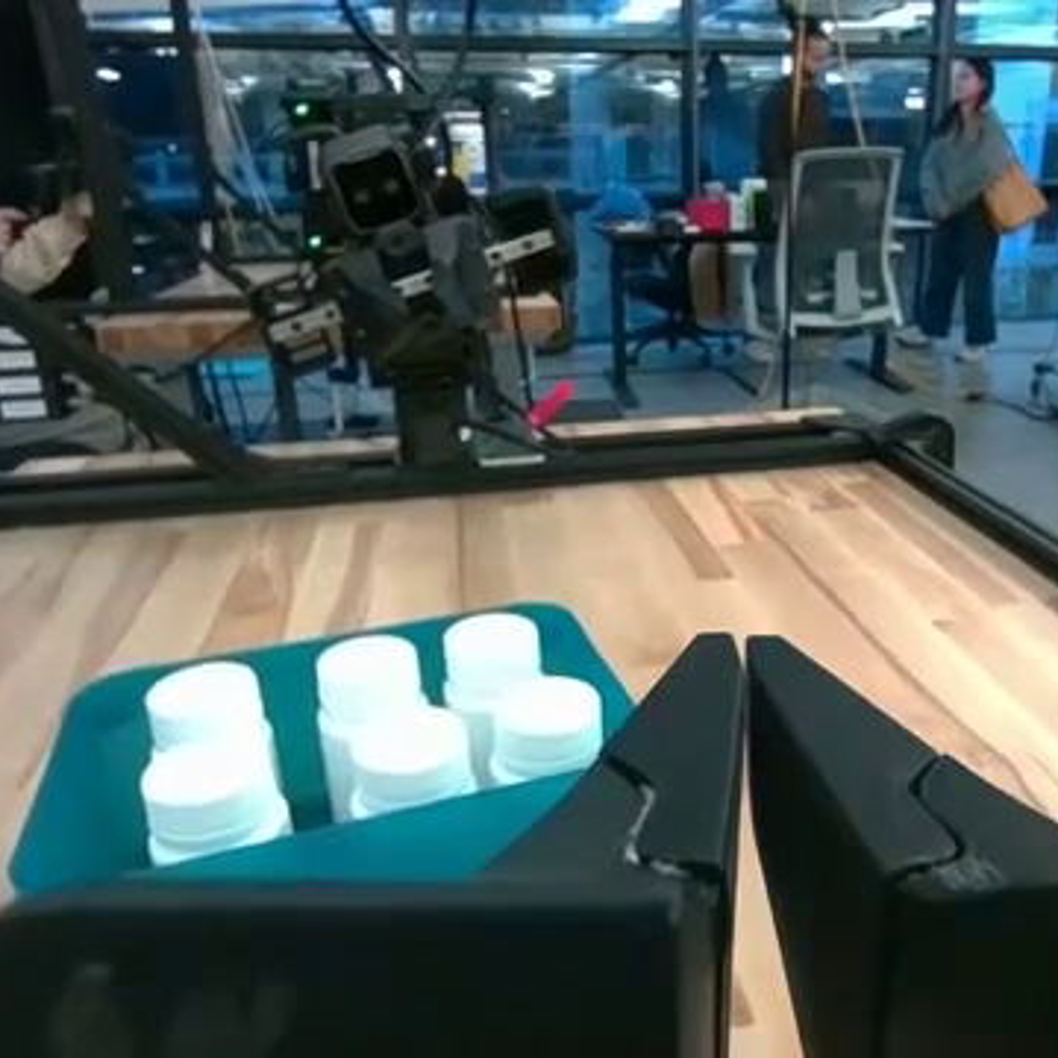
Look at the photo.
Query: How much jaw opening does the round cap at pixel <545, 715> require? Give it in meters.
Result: About 0.034 meters
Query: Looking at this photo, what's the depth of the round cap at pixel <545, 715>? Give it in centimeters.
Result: About 31.4 centimeters
